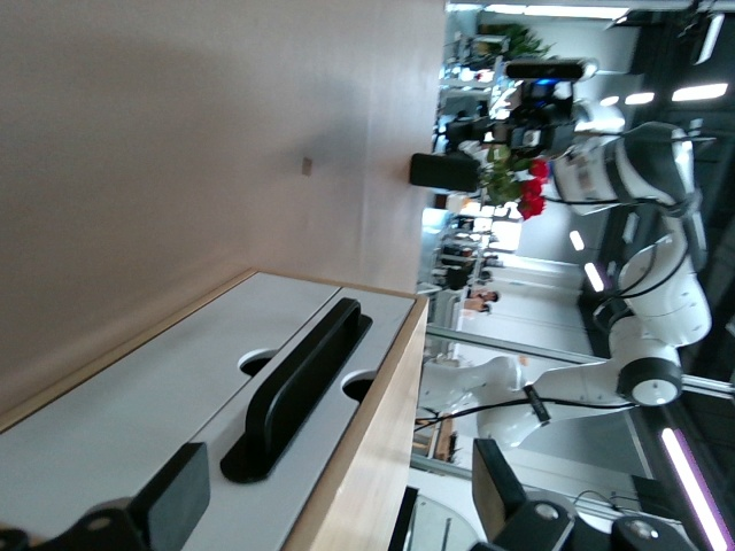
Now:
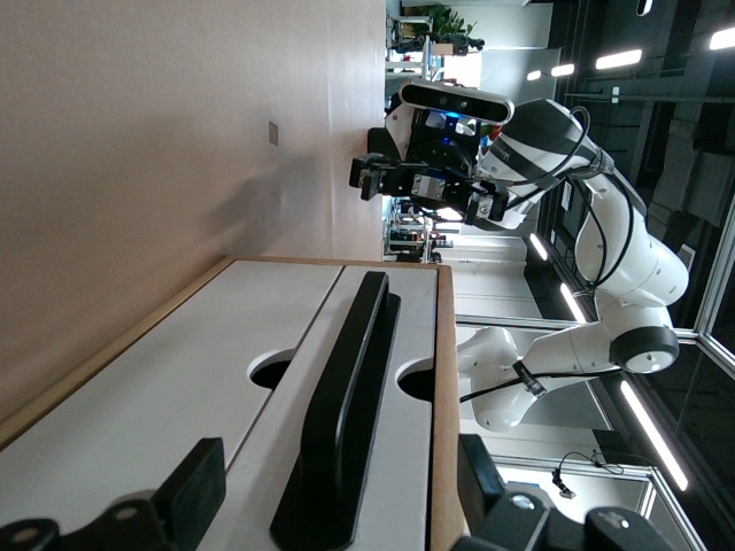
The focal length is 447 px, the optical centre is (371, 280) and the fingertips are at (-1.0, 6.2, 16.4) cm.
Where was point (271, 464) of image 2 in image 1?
[234, 425]
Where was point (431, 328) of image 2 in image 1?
[386, 348]
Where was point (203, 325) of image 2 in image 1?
[218, 323]
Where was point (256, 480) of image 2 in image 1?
[222, 433]
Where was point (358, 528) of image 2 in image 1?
[275, 471]
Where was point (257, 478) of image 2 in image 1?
[223, 431]
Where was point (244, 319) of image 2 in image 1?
[248, 322]
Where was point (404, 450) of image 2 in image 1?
[325, 431]
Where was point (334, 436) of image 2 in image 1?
[267, 411]
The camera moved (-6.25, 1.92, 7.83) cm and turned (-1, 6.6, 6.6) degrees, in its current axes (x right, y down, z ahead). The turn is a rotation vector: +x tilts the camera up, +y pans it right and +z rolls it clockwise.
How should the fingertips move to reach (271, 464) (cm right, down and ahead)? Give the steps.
Same point in image 1: (234, 425)
Lens distortion: small
Without the rotation = (234, 425) rotated by (1, -6.6, -6.6) degrees = (195, 440)
Shift in x = 195 - 271 = -76 px
Pixels from centre = 195 - 371 = -176 px
Depth = (focal length * move right - pixels from centre * move ahead) / shift = (447 * (-6.25) - (-176) * 7.83) / (-76) = (-2793.75 - (-1378.08)) / (-76) = -1415.67 / (-76) = 18.6 cm
Right of the camera = (x - centre x) * depth / focal length = (271 - 371) * 18.6 / 447 = -4.2 cm
Down from the camera = (y - centre y) * depth / focal length = (464 - 280) * 18.6 / 447 = 7.7 cm
From the fingertips = (right, down, depth) - fingertips = (-4.2, 7.7, 18.6) - (-1.0, 6.2, 16.4) = (-3.2, 1.5, 2.2) cm
Would the fingertips close on that exact spot? no
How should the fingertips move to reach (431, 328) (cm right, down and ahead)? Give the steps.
Same point in image 1: (386, 348)
Lens distortion: small
Without the rotation = (386, 348) rotated by (1, -6.6, -6.6) degrees = (342, 341)
Shift in x = 342 - 431 = -89 px
Pixels from centre = 342 - 371 = -29 px
Depth = (focal length * move right - pixels from centre * move ahead) / shift = (447 * (-6.25) - (-29) * 7.83) / (-89) = (-2793.75 - (-227.07)) / (-89) = -2566.68 / (-89) = 28.8 cm
Right of the camera = (x - centre x) * depth / focal length = (431 - 371) * 28.8 / 447 = 3.9 cm
Down from the camera = (y - centre y) * depth / focal length = (328 - 280) * 28.8 / 447 = 3.1 cm
From the fingertips = (right, down, depth) - fingertips = (3.9, 3.1, 28.8) - (-1.0, 6.2, 16.4) = (4.9, -3.1, 12.4) cm
Would the fingertips close on that exact spot? no
